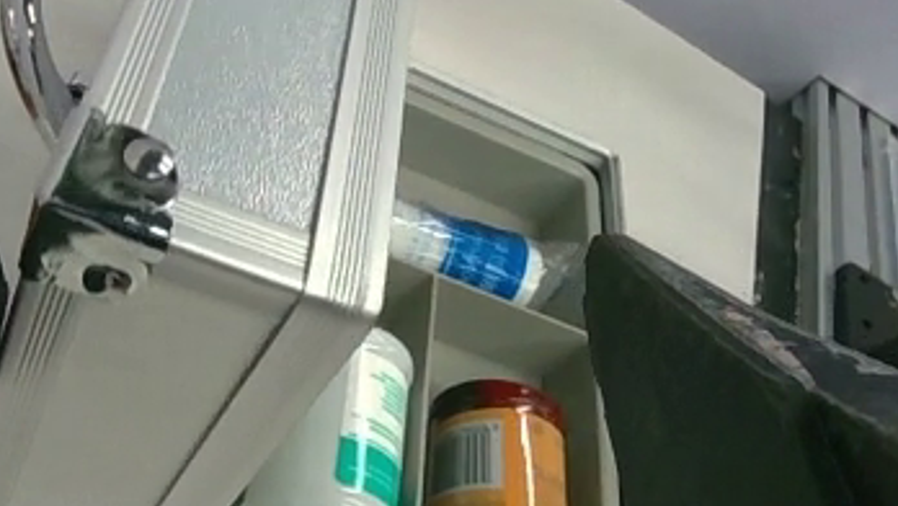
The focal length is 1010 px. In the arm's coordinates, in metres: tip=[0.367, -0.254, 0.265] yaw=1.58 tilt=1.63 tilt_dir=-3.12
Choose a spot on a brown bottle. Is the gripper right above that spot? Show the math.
Brown bottle: at (499, 504)
Going straight down, the gripper lands at: (288, 257)
Offset right in the image ≈ 0.119 m
Offset up in the image ≈ 0.035 m (measured parallel to the ground, though from here the point appears below the landing spot)
Image right, in the arm's axes = (cos(yaw), sin(yaw)) = (cos(1.58), sin(1.58)) = (-0.009, 1.000)
Image up, in the arm's axes = (-sin(yaw), cos(yaw)) = (-1.000, -0.009)
Move = offset right × image right + offset up × image up = 0.119 × (-0.009, 1.000) + 0.035 × (-1.000, -0.009) = (-0.036, 0.119) m
Target = tip + move = (0.367, -0.254) + (-0.036, 0.119) = (0.331, -0.135) m
Distance to move = √((-0.036)² + 0.119²) = 0.124 m
Lined up (within 0.02 m)? 0.124 ≥ 0.02, so no
